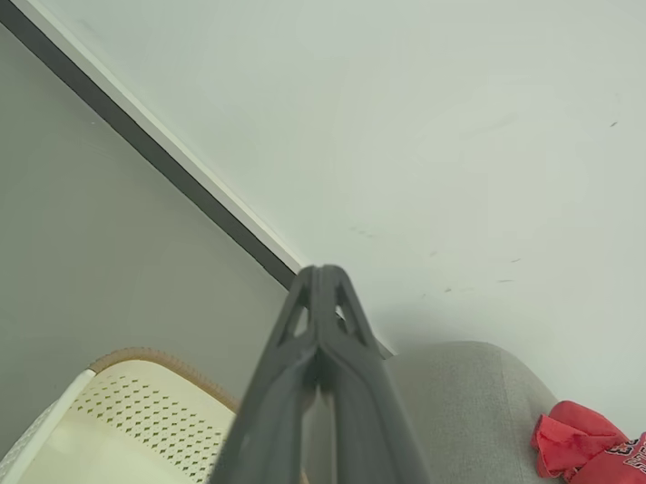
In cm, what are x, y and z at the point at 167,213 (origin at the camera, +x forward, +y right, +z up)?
(69.7, -24.5, 4.6)

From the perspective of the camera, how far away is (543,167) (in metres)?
0.630

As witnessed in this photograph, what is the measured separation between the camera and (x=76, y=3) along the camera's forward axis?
57.9 cm

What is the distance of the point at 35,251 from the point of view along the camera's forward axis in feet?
1.673

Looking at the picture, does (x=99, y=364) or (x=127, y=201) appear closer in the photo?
(x=99, y=364)

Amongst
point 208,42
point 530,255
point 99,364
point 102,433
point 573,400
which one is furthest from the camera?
point 573,400

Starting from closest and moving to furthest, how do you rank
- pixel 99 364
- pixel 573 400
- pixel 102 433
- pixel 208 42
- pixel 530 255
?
pixel 99 364 < pixel 102 433 < pixel 208 42 < pixel 530 255 < pixel 573 400

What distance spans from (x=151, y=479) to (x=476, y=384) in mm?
453

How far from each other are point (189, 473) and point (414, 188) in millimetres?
501

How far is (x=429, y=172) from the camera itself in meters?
0.658

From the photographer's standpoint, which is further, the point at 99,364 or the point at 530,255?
the point at 530,255

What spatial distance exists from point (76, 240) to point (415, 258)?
20.33 inches

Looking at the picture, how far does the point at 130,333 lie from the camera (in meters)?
0.558

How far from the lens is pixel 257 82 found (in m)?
0.613

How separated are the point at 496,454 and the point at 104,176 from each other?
658 mm

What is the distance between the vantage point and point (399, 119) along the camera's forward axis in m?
0.617

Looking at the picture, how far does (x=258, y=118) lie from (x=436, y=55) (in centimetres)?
25.6

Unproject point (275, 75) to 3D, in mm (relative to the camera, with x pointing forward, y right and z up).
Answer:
(605, -63, 226)

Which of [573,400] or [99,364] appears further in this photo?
[573,400]

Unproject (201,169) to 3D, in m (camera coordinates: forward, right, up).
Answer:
(0.701, -0.190, 0.116)

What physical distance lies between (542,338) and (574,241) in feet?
0.737

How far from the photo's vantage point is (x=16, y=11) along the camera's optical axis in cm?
58.1

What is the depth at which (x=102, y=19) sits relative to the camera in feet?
1.930
